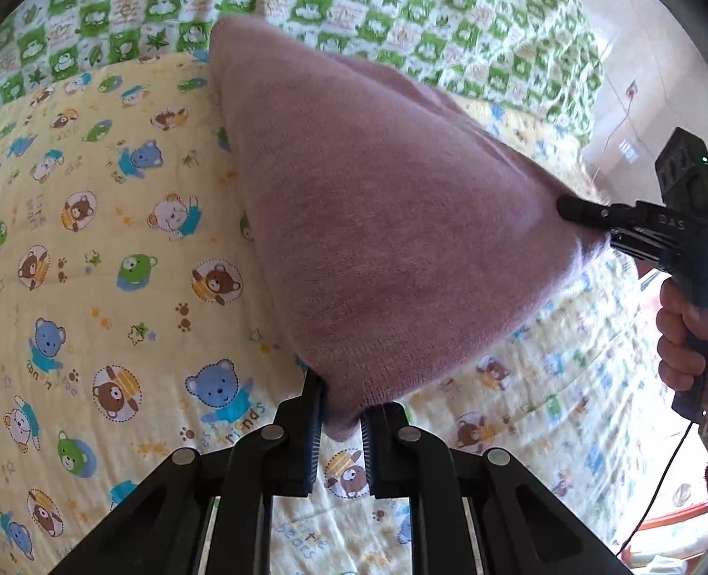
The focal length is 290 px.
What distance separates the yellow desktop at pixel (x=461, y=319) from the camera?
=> I'd need a view that shows the yellow desktop, and this one doesn't.
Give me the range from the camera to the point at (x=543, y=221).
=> 16.7 centimetres
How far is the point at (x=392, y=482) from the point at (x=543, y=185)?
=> 22.6 centimetres
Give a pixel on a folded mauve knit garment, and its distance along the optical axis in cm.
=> (x=384, y=230), 12.5 centimetres
